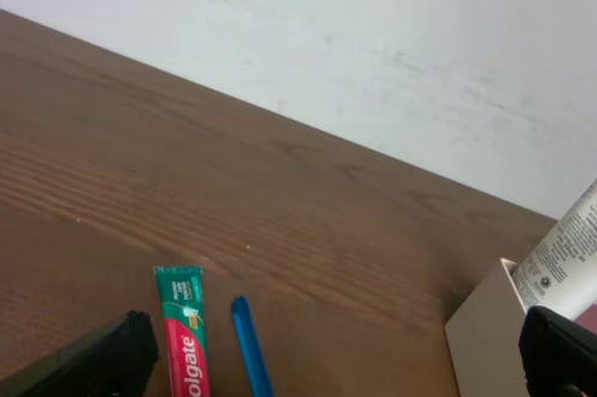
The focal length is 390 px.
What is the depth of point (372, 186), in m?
0.533
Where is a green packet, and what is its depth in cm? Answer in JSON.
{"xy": [178, 279], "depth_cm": 28.3}
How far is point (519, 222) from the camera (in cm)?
61.9
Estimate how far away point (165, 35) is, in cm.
55.9
